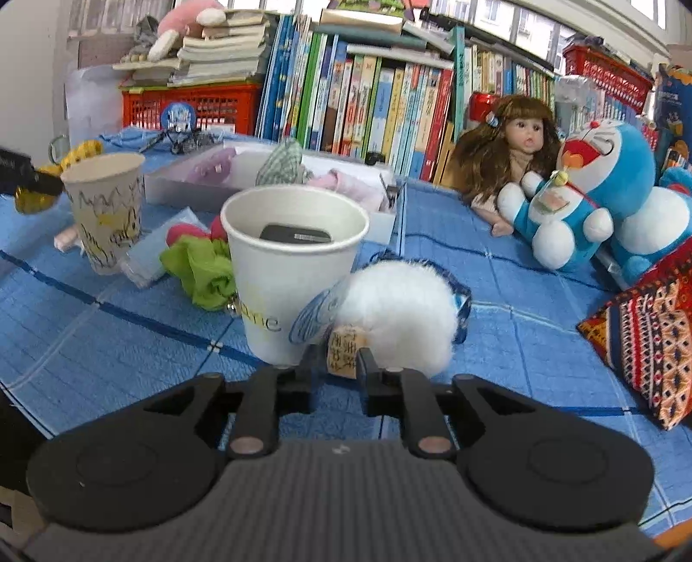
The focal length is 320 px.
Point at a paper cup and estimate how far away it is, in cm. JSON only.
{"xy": [294, 268], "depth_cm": 14.2}
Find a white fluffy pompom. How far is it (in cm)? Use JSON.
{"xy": [402, 311], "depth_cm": 18.1}
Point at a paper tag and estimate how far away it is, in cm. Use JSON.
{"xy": [342, 352], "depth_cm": 17.8}
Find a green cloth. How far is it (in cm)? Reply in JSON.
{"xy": [203, 270], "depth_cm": 17.7}
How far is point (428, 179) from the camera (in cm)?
58.2
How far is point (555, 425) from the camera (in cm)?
5.4
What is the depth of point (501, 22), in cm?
57.2
